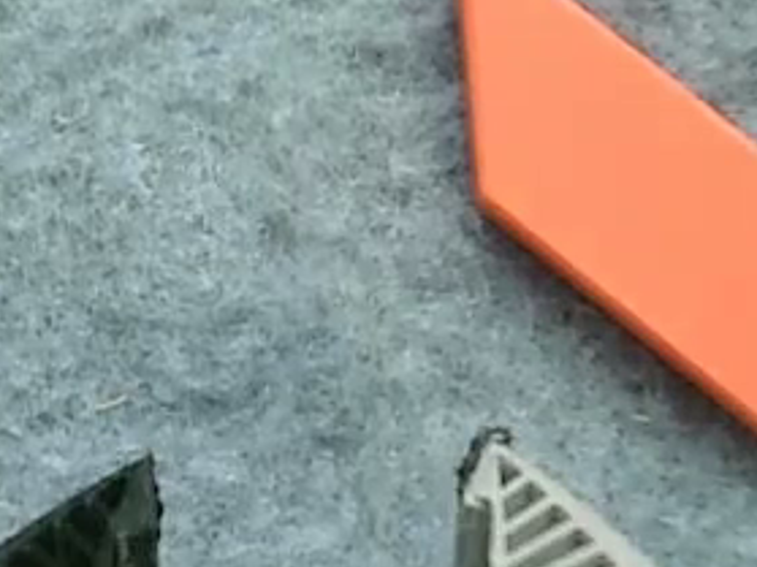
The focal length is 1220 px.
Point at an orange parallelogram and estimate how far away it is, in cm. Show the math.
Location: (609, 166)
Edges: (563, 273), (701, 102)
Size in pixels = √((701 - 563)² + (273 - 102)²) = 220 px
Actual size ≈ 2.5 cm
Distance = focal length · actual size / size in pixels = 1220 · 2.5 / 220 = 13.9 cm
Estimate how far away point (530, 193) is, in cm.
14.6
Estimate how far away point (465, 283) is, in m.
0.154
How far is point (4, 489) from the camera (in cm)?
15.9
